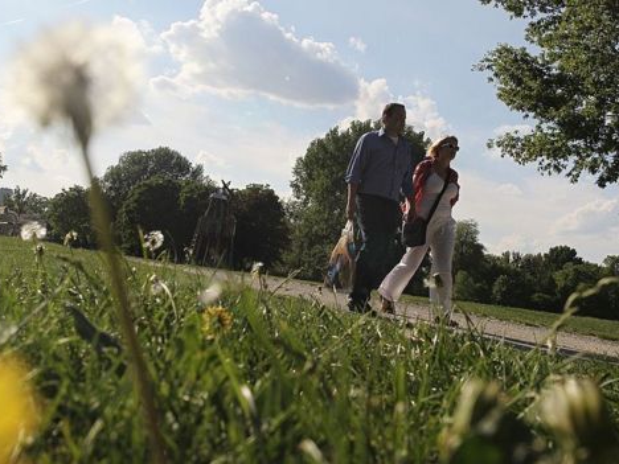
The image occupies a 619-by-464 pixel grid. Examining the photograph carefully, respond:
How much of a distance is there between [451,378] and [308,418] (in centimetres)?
115

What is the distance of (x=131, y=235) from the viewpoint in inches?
2057

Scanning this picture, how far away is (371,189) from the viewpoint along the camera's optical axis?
827 cm

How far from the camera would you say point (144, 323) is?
7.00 ft

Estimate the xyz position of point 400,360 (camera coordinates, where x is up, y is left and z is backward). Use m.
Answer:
(-0.38, -0.27, -2.30)

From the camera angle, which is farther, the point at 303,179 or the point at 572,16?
the point at 303,179

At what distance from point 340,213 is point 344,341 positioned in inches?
2472

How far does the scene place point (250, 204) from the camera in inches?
2813

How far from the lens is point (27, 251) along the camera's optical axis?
573 inches

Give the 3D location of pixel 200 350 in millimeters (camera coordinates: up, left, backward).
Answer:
(-237, 217, -1537)

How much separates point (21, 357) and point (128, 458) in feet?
1.76

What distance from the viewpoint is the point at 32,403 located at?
120cm

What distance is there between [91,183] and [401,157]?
7.95 m

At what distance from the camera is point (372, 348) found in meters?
2.73

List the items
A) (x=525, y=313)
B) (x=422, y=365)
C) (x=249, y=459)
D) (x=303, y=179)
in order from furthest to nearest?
(x=303, y=179)
(x=525, y=313)
(x=422, y=365)
(x=249, y=459)

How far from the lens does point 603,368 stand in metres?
3.46

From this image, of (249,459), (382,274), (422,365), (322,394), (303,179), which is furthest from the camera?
(303,179)

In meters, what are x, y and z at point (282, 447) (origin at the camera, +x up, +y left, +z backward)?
(-0.34, 0.04, -1.21)

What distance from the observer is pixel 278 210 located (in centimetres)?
7245

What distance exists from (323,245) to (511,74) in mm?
44158

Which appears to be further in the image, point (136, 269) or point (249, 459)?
point (136, 269)

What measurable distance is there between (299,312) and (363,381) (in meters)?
1.67

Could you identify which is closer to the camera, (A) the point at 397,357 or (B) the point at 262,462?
(B) the point at 262,462
